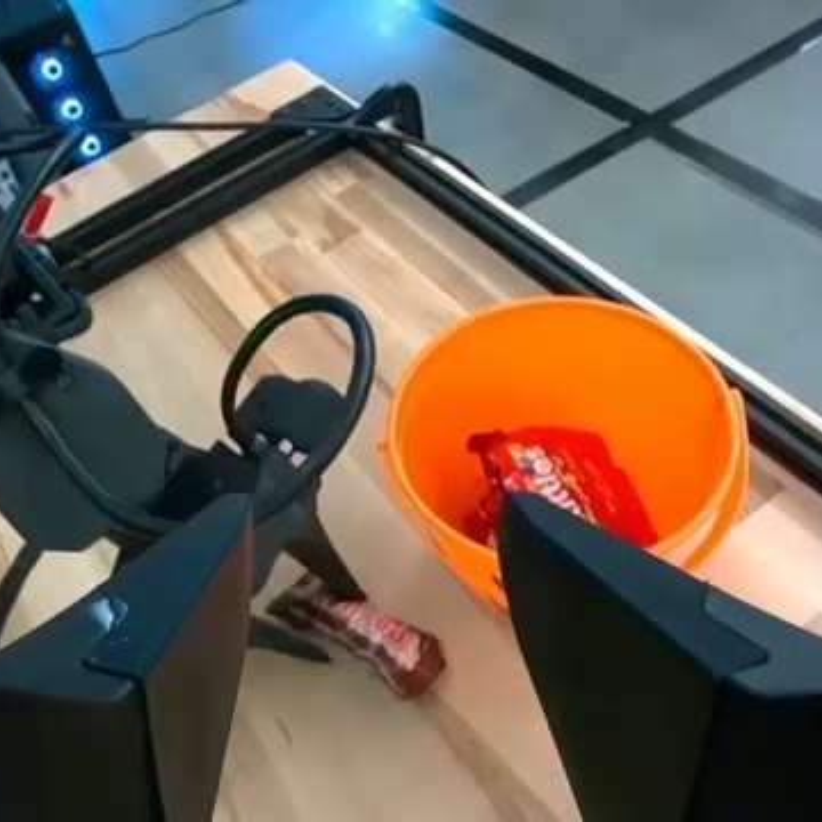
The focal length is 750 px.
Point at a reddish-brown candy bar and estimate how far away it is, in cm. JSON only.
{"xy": [371, 635], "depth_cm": 37.8}
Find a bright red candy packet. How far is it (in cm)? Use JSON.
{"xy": [553, 464], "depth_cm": 38.4}
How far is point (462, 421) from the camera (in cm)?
39.0
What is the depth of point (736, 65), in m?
2.008
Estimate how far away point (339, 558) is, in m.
0.392
